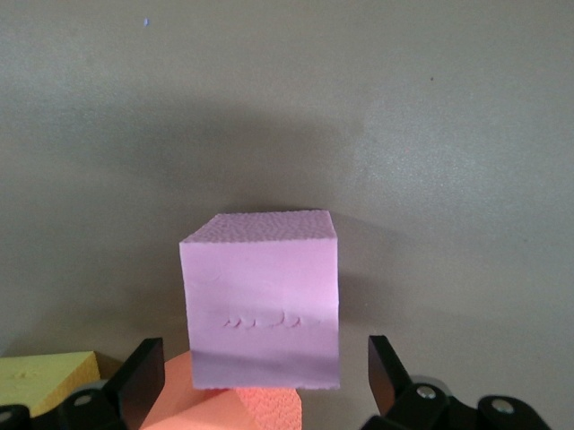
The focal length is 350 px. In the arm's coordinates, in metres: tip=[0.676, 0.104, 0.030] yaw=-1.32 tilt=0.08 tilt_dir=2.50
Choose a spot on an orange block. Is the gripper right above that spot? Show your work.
Orange block: at (225, 403)
Where the gripper would land: (266, 342)
Offset right in the picture: about -0.015 m
Offset up in the picture: about -0.014 m
Picture right, in the arm's axes = (cos(yaw), sin(yaw)) = (cos(-1.32), sin(-1.32)) = (0.248, -0.969)
Picture up, in the arm's axes = (-sin(yaw), cos(yaw)) = (0.969, 0.248)
Move = offset right * picture right + offset up * picture up = -0.015 * (0.248, -0.969) + (-0.014) * (0.969, 0.248) = (-0.017, 0.011) m
New position = tip + move = (0.676, 0.104) + (-0.017, 0.011) = (0.659, 0.115) m
Distance to move = sqrt((-0.017)^2 + 0.011^2) = 0.02025 m
Lined up (within 0.02 m)? 0.02025 >= 0.02, so no
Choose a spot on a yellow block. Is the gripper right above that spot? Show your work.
Yellow block: at (45, 376)
Where the gripper would land: (266, 342)
Offset right in the picture: about -0.124 m
Offset up in the picture: about -0.030 m
Picture right, in the arm's axes = (cos(yaw), sin(yaw)) = (cos(-1.32), sin(-1.32)) = (0.248, -0.969)
Picture up, in the arm's axes = (-sin(yaw), cos(yaw)) = (0.969, 0.248)
Move = offset right * picture right + offset up * picture up = -0.124 * (0.248, -0.969) + (-0.030) * (0.969, 0.248) = (-0.060, 0.113) m
New position = tip + move = (0.676, 0.104) + (-0.060, 0.113) = (0.616, 0.217) m
Distance to move = sqrt((-0.060)^2 + 0.113^2) = 0.128 m
Lined up (within 0.02 m)? 0.128 >= 0.02, so no
